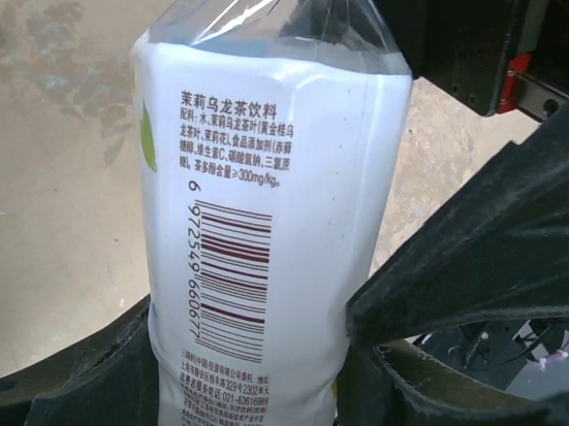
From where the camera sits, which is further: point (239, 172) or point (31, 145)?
point (31, 145)

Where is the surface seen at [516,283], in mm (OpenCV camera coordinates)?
(47, 14, 89)

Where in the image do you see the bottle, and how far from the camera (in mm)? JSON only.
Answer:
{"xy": [276, 233], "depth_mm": 82}

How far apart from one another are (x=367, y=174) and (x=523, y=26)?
0.080 m

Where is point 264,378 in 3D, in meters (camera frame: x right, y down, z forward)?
(-0.004, 0.036, 0.095)

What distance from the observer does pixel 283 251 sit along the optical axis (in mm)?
83

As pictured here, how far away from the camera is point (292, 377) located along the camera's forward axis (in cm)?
9.5

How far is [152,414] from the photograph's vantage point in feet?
0.365

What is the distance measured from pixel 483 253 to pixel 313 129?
39 millimetres

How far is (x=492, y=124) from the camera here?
2.038 ft

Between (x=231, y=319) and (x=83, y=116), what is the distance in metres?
0.419

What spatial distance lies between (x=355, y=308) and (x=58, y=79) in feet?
1.483

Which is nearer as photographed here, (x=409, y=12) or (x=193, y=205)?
(x=193, y=205)

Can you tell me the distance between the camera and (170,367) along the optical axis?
0.103 m

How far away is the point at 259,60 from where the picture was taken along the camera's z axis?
0.240ft

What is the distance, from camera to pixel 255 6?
82mm

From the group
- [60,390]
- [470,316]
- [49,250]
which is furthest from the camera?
[49,250]

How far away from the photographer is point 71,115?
440 mm
